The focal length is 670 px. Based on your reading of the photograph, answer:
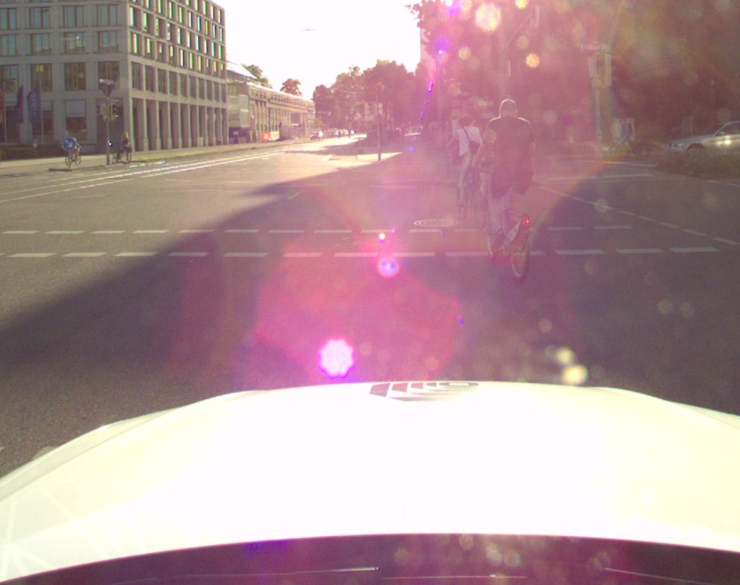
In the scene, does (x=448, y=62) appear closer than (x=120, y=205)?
No

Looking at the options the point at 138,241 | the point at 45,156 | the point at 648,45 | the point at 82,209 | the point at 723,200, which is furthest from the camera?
the point at 45,156

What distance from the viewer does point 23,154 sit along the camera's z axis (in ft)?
204

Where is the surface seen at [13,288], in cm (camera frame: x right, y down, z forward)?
(-344, -9, 698)

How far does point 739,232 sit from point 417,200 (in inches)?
245

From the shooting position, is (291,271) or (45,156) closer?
(291,271)

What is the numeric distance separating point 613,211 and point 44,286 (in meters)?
8.41

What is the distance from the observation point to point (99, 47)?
72.7 metres

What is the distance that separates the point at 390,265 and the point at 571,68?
1134 inches

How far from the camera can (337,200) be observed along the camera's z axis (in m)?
14.0

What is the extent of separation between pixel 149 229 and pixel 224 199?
13.5 ft

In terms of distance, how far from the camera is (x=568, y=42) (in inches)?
1260

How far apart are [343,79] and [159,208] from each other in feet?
190

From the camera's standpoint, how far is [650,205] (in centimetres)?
1153

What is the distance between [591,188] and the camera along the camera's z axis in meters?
14.4

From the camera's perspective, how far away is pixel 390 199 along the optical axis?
45.2ft

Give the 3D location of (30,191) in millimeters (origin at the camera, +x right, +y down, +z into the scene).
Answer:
(-9395, -2850, 19305)

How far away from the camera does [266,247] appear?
8984 mm

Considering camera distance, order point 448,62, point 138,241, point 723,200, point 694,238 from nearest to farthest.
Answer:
point 694,238 < point 138,241 < point 723,200 < point 448,62

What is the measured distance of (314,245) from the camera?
9.00 meters

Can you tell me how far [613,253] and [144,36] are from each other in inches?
3129

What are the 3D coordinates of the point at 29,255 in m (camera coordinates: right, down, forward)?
(-4.23, -0.52, 8.86)

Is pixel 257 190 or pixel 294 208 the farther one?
pixel 257 190
